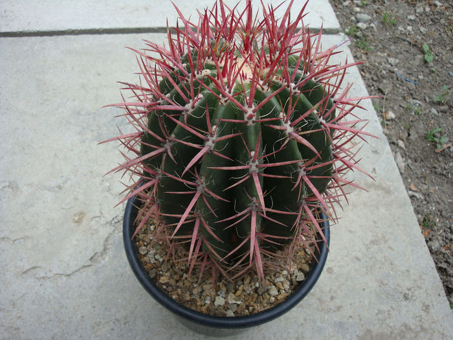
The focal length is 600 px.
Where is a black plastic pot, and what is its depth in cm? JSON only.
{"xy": [210, 320], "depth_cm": 68.8}
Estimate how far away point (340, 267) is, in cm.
89.6
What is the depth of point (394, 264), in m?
0.90
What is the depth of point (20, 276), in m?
0.87
